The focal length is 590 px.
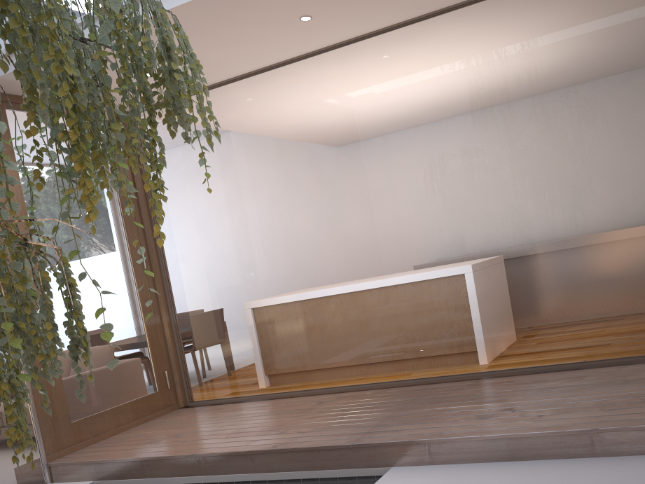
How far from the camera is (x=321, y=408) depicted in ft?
13.3

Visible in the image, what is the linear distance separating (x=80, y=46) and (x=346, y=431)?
7.91 feet

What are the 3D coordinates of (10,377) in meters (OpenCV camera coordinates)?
(-0.95, 0.44, 2.19)

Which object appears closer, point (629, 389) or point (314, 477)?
point (629, 389)

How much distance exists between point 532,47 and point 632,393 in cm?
219

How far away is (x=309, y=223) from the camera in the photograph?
4.56 m

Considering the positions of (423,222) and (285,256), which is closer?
(423,222)

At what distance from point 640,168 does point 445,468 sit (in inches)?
80.9

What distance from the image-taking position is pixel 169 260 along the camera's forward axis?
17.5 ft

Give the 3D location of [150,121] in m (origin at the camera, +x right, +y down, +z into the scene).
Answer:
(-0.45, -0.32, 1.79)

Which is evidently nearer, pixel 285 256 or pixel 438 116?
pixel 438 116

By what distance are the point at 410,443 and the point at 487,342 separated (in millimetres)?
1171

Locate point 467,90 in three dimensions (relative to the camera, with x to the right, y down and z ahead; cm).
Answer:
(91, -99, 381)

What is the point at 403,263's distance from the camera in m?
4.14

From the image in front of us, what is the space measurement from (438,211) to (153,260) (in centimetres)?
252

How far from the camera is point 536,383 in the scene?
11.0 feet

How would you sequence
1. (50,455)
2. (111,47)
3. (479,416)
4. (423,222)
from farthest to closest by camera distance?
(50,455)
(423,222)
(479,416)
(111,47)

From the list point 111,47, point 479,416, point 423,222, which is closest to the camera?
point 111,47

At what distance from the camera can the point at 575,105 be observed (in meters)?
3.42

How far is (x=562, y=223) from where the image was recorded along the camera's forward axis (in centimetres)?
350

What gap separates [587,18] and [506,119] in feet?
2.50

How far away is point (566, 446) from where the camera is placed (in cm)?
247

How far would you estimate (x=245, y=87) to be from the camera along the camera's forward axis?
4.79m
